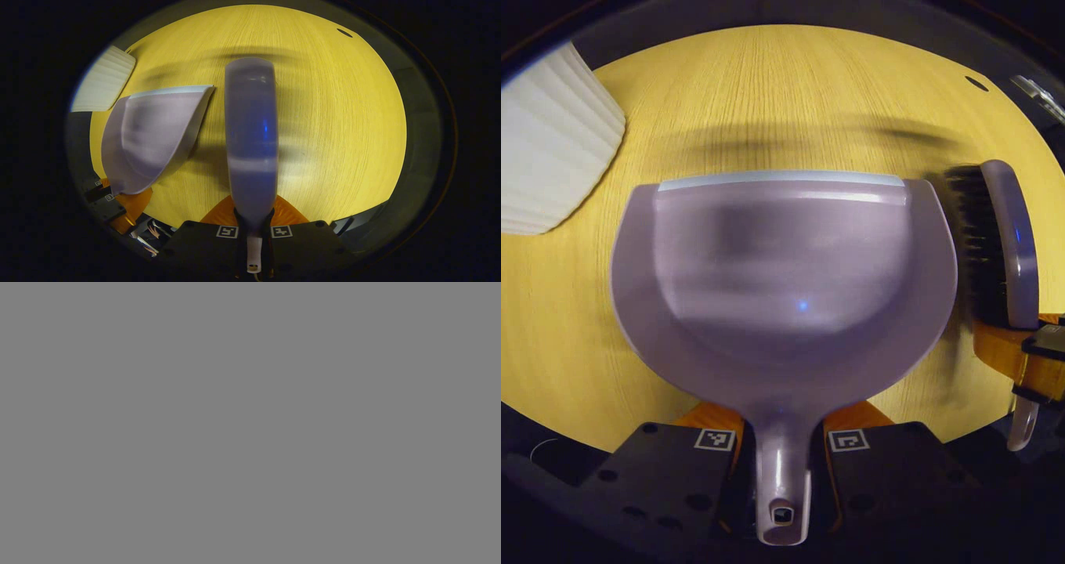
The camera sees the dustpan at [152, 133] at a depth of 14.7 cm.
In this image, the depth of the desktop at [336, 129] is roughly 14.5 cm.
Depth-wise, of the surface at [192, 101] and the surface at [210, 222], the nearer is the surface at [210, 222].
